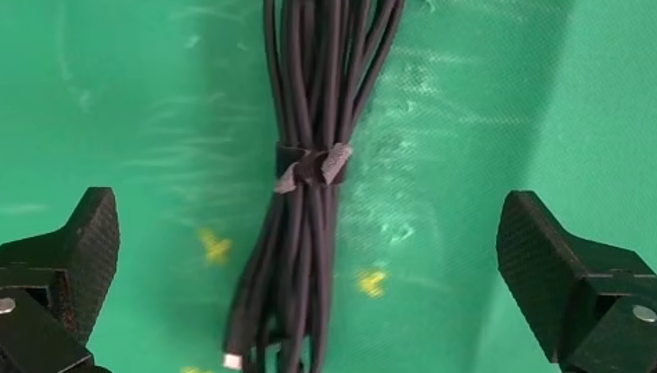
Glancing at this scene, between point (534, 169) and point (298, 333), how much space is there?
118 mm

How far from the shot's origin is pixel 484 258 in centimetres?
26.6

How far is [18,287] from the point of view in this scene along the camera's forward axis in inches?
4.26

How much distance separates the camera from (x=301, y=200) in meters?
0.24

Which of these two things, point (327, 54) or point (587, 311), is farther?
point (327, 54)

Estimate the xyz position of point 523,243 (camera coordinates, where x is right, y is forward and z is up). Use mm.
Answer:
(46, 149, -14)

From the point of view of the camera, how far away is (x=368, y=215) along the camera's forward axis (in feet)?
0.86

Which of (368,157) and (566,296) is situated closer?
(566,296)

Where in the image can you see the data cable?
(316,150)

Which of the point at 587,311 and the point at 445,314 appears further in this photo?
the point at 445,314

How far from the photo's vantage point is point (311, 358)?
0.26 meters

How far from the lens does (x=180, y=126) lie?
0.832 ft

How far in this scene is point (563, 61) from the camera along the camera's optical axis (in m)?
0.25

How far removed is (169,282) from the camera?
0.27m

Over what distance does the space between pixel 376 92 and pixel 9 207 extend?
0.17m

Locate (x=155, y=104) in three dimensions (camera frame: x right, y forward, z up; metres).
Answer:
(-0.074, 0.252, 0.035)

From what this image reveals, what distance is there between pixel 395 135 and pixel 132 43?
117mm

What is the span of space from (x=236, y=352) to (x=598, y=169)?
0.559 feet
